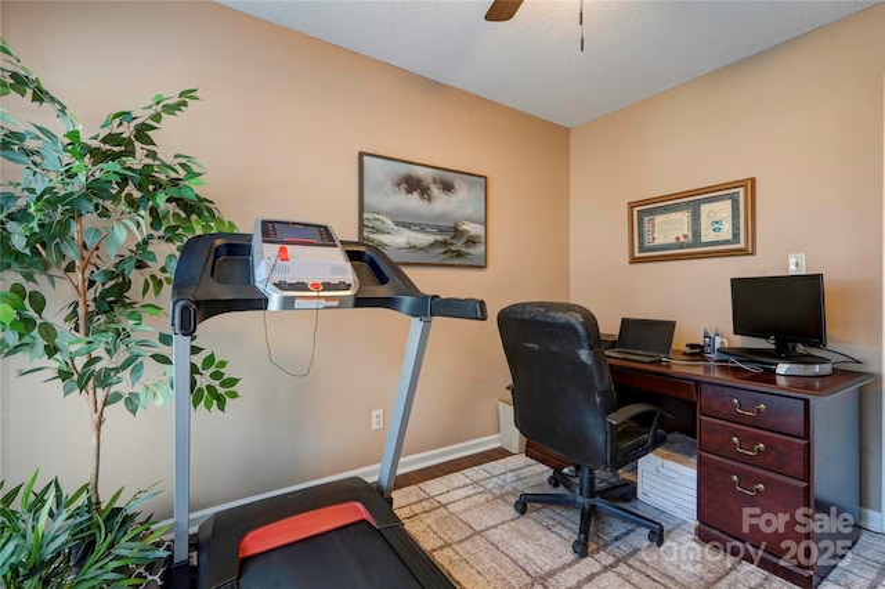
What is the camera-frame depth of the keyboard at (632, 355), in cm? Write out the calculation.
Edge pixels: (604, 352), (667, 360)
Actual size across the view ≈ 36.0 cm
Size in pixels = √((667 - 604)² + (360 - 352)²) = 64 px
Focal length ≈ 410 px
Distance from the camera = focal length · actual size / size in pixels = 410 · 36.0 / 64 = 230.6 cm
